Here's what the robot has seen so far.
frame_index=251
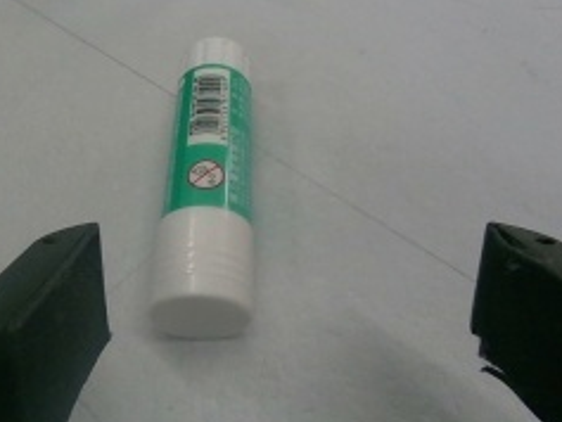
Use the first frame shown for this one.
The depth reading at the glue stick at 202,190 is 133 mm.
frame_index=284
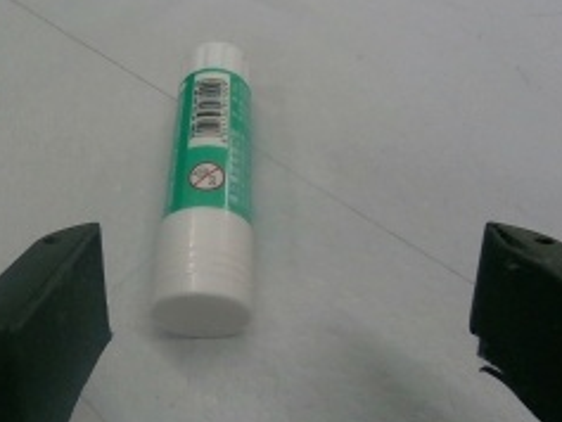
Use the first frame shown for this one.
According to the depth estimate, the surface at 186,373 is 130 mm from the camera.
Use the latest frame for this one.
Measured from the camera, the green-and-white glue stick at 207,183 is 138 mm away.
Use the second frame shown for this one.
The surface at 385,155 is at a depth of 174 mm.
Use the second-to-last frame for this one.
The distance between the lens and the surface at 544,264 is 80 mm.
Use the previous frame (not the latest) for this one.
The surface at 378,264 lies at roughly 146 mm from the camera.
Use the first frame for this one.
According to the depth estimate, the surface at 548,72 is 188 mm from the camera.
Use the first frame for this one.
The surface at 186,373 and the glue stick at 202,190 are 47 mm apart.
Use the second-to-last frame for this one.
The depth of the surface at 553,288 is 78 mm.
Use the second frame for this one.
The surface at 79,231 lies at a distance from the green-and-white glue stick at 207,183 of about 53 mm.
